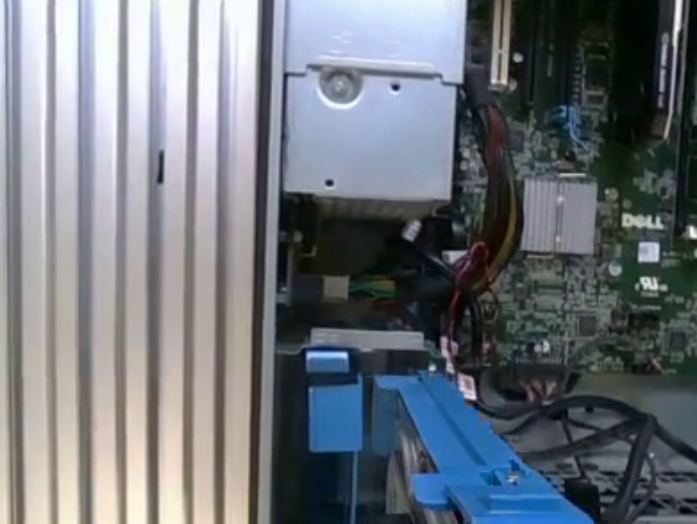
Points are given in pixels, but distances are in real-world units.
A straight line from the point at (453, 337) to the point at (88, 34) would be 11.2 in long.
distance from the point at (84, 405) to the point at (617, 489) is roughly 12.8 in
In camera coordinates, the point at (238, 272) has a depth of 17.4 in.
Looking through the camera, the point at (388, 245) is about 14.6 in away.
Comparing the point at (125, 283) with the point at (453, 337), the object at greater depth is the point at (125, 283).
Checking the point at (617, 489) against the point at (88, 34), the farther from the camera turns out to be the point at (88, 34).
Looking through the camera, the point at (84, 405) is about 17.4 in away.
The estimated distance from the point at (125, 283) to the point at (238, 272) is 2.7 in.
